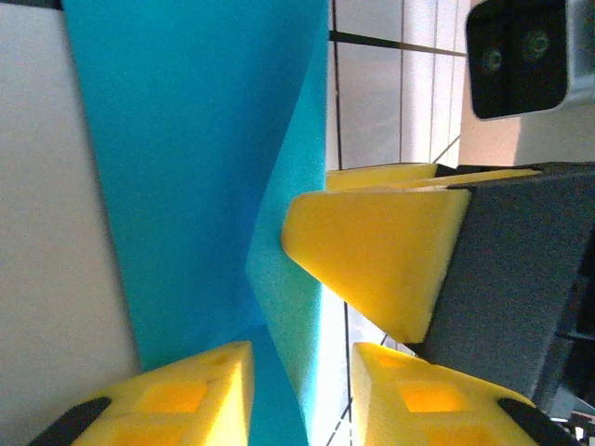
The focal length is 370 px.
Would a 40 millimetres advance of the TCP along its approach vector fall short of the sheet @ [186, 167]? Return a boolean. False
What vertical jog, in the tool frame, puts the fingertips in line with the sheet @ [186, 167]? Move 0.045 metres up.
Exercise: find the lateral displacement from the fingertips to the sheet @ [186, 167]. Close to 0.028 metres to the left.
